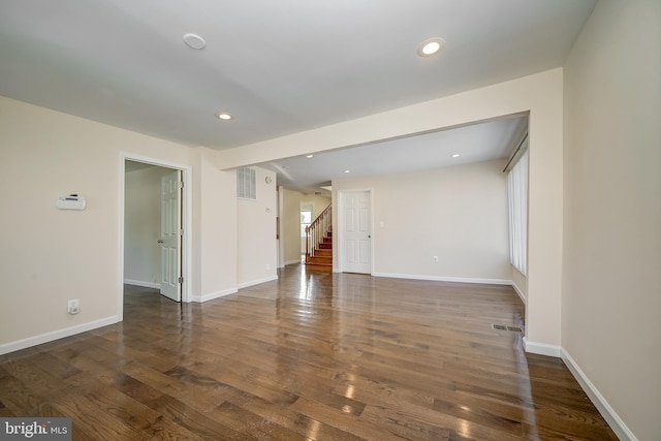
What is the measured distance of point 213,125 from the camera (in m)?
3.17

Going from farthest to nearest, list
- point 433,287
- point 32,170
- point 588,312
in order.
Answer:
point 433,287 > point 32,170 > point 588,312

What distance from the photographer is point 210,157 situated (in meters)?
4.14

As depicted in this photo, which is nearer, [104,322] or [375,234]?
[104,322]

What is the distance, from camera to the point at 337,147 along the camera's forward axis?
3.15m

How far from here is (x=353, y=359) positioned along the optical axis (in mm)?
2221

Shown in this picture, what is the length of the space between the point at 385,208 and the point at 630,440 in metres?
4.99

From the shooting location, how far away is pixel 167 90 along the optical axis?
2332mm

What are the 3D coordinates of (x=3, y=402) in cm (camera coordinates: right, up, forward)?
(-224, -125, 171)

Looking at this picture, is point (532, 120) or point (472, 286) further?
point (472, 286)

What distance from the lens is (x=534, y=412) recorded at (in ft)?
5.10

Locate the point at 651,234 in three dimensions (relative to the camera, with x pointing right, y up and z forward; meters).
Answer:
(1.48, -0.07, 1.15)

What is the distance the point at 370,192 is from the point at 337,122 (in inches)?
132

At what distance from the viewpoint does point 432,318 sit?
10.5 ft

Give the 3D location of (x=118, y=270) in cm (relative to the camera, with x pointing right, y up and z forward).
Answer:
(-276, -64, 324)

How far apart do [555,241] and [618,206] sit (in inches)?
34.5

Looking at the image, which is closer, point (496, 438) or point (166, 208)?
point (496, 438)

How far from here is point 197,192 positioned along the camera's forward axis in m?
4.06

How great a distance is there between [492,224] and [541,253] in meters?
3.11

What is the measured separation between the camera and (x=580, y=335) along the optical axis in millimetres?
1825

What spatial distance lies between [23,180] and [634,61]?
4.83 metres

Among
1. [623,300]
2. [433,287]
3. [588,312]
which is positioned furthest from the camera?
[433,287]

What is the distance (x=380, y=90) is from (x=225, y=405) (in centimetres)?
283
